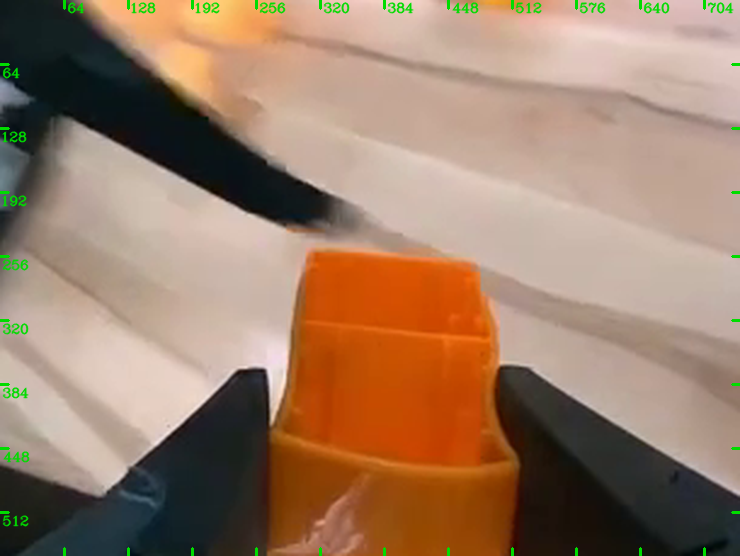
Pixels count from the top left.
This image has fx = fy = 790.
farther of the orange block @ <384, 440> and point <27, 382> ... point <27, 382>
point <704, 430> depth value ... 12.9 inches
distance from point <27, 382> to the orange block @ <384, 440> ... 20.7 inches
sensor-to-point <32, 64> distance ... 3.8 inches
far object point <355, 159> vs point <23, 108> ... point <23, 108>
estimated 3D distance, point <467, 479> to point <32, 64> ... 2.9 inches
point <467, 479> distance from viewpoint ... 3.7 inches
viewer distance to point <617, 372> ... 13.8 inches
